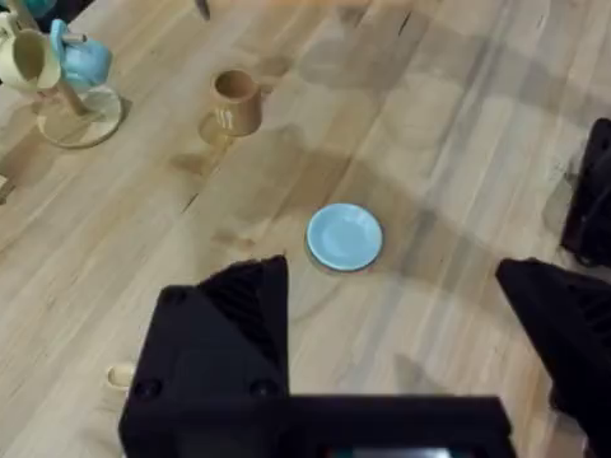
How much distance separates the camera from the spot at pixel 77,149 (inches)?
Maybe 21.4 inches.
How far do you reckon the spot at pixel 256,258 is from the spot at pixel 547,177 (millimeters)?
~354 millimeters
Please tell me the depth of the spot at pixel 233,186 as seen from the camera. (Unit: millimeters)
It's about 530 millimeters away.
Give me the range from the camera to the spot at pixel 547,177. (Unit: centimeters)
Approximately 55.4 centimeters.
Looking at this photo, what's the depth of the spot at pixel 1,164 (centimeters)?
Around 53.0 centimeters.
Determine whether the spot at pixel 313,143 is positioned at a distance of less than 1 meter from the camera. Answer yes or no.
yes
